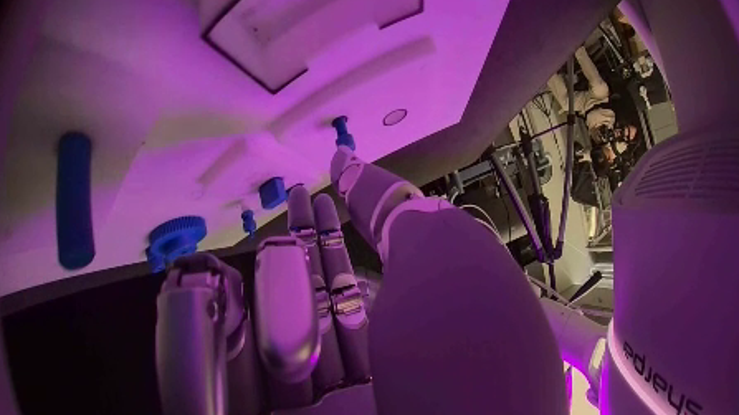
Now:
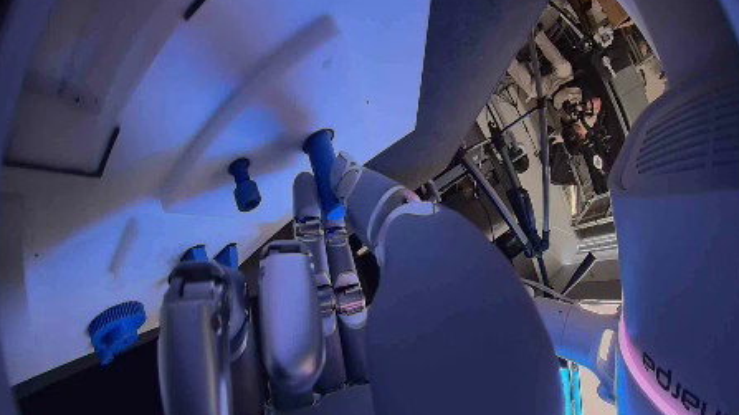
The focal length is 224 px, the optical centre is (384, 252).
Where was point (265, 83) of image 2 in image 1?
[379, 70]
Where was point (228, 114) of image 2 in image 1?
[349, 83]
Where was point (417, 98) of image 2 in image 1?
[467, 99]
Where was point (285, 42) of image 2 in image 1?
[400, 47]
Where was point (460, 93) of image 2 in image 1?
[500, 100]
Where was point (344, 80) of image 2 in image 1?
[424, 78]
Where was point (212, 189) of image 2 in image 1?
[310, 134]
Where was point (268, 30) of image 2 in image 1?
[394, 37]
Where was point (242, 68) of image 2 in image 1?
[370, 56]
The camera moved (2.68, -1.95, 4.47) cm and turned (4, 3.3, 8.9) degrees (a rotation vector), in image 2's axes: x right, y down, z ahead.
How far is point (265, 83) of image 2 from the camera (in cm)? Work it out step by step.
In image 1: (379, 70)
Lens distortion: too large to triangulate
Depth ~ 7.5 cm
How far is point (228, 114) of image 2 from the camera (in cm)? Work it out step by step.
In image 1: (349, 83)
Lens distortion: too large to triangulate
Depth ~ 7.4 cm
